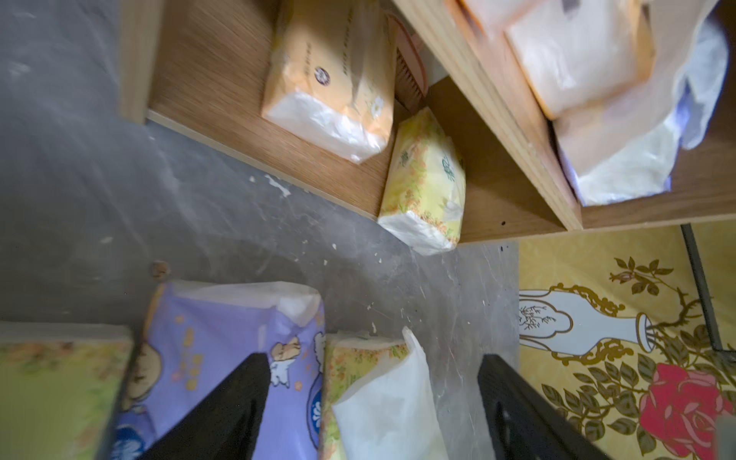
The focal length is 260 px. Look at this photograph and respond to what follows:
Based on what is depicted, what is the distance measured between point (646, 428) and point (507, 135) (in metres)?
0.63

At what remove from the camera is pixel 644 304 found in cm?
49.9

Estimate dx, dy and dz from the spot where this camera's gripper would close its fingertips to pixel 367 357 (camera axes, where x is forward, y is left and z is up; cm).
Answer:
(9.9, 0.2, -4.5)

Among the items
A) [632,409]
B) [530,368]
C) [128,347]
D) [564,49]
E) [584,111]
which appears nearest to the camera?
[128,347]

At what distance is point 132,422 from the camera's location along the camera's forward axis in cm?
11.2

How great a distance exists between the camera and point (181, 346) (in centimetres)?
11.7

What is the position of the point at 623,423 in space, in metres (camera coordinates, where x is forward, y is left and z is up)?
(0.459, -0.454, -0.336)

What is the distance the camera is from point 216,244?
180 millimetres

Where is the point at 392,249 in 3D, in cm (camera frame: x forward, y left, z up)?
(30.8, -2.7, -3.0)

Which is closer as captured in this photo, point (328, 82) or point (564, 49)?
point (564, 49)

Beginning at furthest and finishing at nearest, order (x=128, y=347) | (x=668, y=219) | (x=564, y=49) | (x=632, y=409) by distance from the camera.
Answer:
(x=632, y=409) > (x=668, y=219) > (x=564, y=49) > (x=128, y=347)

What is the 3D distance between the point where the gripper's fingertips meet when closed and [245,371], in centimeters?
4.3

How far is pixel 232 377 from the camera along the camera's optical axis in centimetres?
7.8

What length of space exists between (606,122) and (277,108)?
8.08 inches

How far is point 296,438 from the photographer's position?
15.3cm

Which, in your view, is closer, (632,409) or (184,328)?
(184,328)

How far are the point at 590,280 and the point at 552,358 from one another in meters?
0.18

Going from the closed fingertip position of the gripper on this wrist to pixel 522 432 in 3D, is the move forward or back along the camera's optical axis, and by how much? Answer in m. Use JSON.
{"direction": "back", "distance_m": 0.025}

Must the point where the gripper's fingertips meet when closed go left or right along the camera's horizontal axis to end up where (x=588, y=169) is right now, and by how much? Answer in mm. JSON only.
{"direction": "right", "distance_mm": 127}

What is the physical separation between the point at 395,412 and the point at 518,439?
0.08 metres

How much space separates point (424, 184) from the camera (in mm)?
240

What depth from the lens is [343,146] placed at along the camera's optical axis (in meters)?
0.21

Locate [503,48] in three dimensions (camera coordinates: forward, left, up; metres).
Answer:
(0.124, -0.065, 0.079)

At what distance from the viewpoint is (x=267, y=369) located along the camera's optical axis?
9.8 cm

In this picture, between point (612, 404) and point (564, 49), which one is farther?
point (612, 404)

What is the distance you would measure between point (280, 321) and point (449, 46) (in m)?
0.15

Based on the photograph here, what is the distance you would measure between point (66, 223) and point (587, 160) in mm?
289
